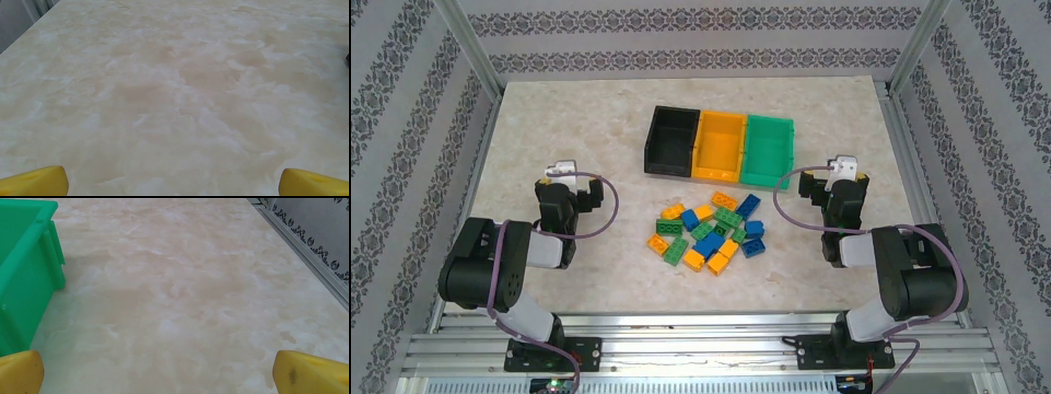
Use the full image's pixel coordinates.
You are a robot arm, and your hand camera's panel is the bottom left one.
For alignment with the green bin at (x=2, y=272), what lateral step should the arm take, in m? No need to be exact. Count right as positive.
-0.10

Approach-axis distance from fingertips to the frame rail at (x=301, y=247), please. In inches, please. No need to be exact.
11

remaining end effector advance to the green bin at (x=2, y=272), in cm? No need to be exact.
6

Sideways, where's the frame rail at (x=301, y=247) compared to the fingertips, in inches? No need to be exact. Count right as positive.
+9

